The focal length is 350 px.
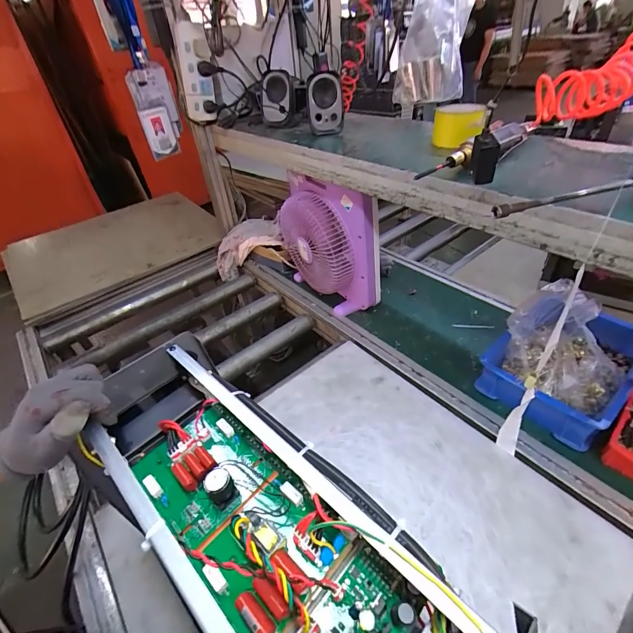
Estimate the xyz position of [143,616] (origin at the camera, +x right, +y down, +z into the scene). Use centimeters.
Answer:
(-23.5, 40.6, 47.0)

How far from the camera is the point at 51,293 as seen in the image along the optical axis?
4.307 ft

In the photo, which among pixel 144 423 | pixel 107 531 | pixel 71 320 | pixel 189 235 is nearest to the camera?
pixel 144 423

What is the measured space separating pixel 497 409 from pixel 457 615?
1.744 ft

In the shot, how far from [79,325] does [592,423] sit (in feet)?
4.156

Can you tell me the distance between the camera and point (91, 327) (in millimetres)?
1047

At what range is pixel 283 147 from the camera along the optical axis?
776mm

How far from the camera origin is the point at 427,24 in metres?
0.776

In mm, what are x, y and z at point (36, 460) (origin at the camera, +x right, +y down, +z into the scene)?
(-264, 136, 327)

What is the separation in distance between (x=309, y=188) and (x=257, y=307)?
37.6 cm

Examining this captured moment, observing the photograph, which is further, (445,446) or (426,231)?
(426,231)

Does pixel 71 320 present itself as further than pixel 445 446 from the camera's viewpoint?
Yes

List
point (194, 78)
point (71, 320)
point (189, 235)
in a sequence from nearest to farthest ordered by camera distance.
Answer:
point (194, 78) → point (71, 320) → point (189, 235)

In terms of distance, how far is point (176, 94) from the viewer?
1.010 m

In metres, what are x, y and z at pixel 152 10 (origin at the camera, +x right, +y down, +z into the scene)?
(-0.385, -0.718, 0.816)

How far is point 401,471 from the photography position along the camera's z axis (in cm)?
59.6

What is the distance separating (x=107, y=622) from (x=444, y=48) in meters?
1.223

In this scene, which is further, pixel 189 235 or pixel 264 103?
pixel 189 235

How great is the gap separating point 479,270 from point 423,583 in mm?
998

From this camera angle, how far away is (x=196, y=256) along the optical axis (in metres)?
1.255

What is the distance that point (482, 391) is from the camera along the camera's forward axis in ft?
2.297

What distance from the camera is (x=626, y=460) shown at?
1.749ft

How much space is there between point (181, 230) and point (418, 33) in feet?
3.326
